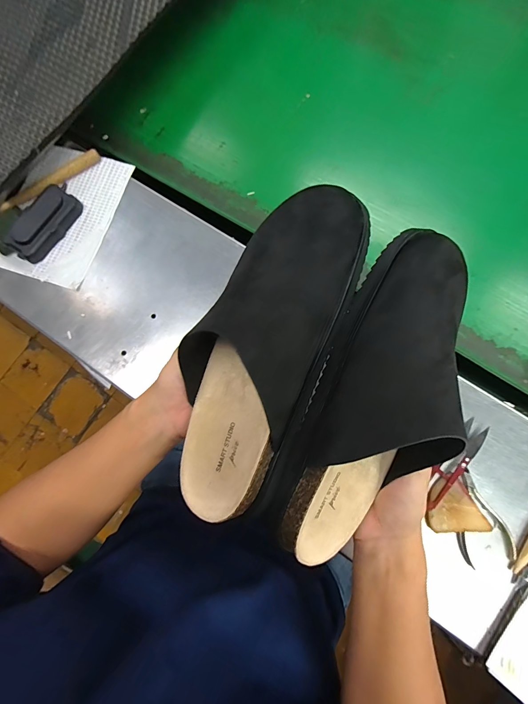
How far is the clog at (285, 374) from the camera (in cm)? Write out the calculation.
Edges: (313, 186), (207, 522)
Actual span ≈ 25.3 cm
Span in pixels = sqrt((313 - 207)^2 + (522 - 186)^2) = 352 px
Focal length ≈ 310 px
Distance = focal length * actual span / span in pixels = 310 * 25.3 / 352 = 22.3 cm
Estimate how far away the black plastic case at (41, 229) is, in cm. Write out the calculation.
Edges: (64, 189), (4, 255)
Actual span ≈ 12.2 cm
Span in pixels = sqrt((64 - 4)^2 + (255 - 189)^2) = 89 px
Distance = focal length * actual span / span in pixels = 310 * 12.2 / 89 = 42.5 cm
